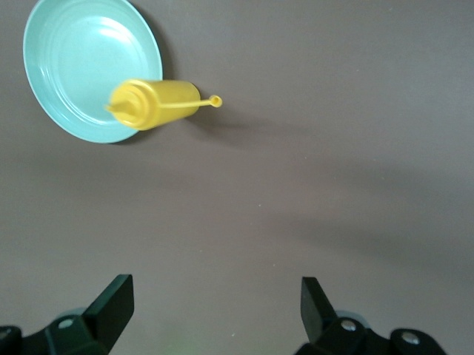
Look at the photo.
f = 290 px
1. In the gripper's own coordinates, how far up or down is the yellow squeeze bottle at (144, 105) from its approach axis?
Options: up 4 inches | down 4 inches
up 4 inches
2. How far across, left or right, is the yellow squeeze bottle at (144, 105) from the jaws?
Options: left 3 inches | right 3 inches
left 3 inches
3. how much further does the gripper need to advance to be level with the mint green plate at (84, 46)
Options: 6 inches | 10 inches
10 inches
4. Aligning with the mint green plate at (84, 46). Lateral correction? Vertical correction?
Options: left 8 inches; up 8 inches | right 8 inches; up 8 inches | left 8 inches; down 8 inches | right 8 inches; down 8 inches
left 8 inches; up 8 inches
